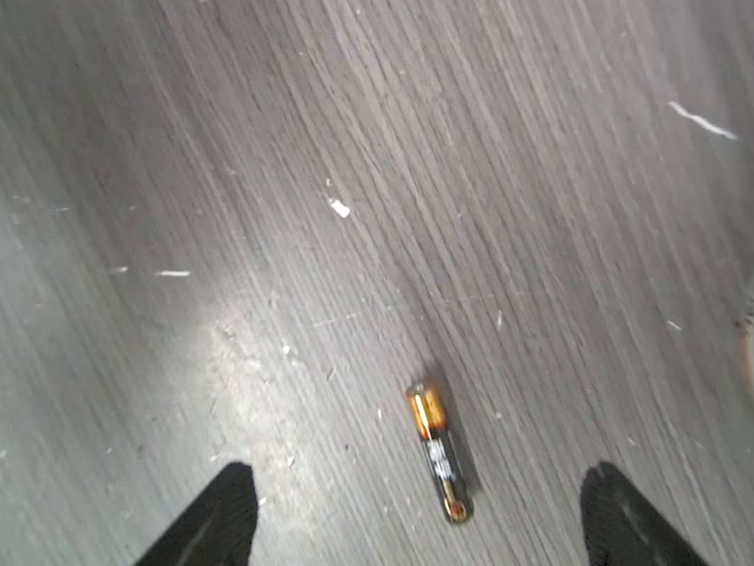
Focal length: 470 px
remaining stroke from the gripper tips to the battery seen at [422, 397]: 4.8cm
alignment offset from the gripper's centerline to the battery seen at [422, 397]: 0.2cm to the right, then 2.7cm down
